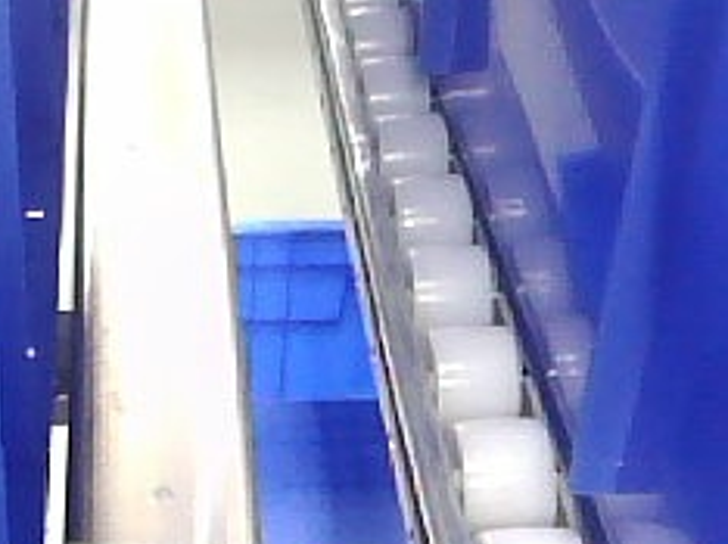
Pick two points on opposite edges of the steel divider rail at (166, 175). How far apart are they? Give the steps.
Physical size: about 3.6 cm
Opposite edges: (82, 183), (222, 171)
Size in the image = sqrt((222 - 82)^2 + (183 - 171)^2) = 141 px
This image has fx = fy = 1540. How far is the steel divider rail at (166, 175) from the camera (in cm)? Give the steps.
Distance from the camera = focal length * physical size / size in the image = 1540 * 3.6 / 141 = 39.3 cm
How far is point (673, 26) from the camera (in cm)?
25.1
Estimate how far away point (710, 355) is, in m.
0.27
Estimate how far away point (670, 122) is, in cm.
26.2
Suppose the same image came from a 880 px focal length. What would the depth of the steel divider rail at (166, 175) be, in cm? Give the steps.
Distance from the camera = focal length * physical size / size in the image = 880 * 3.6 / 141 = 22.5 cm
